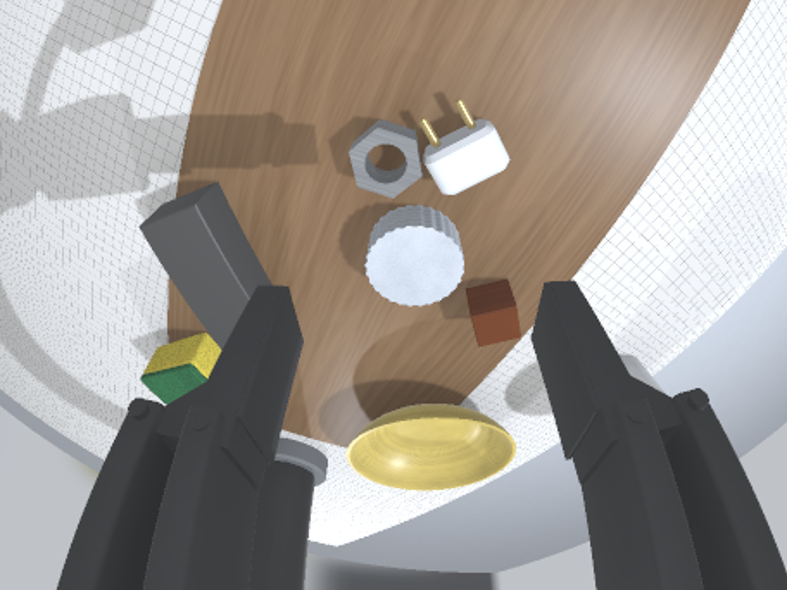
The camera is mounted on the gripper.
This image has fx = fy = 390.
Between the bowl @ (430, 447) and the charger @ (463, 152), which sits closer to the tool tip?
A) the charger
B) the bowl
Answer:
A)
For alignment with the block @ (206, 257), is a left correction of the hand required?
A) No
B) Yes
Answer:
B)
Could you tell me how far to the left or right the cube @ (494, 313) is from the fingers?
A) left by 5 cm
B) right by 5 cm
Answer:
B)
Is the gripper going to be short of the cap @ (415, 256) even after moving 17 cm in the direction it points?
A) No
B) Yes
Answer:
A)
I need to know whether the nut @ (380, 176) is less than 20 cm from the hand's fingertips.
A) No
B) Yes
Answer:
B)
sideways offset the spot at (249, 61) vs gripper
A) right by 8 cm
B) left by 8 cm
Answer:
B)
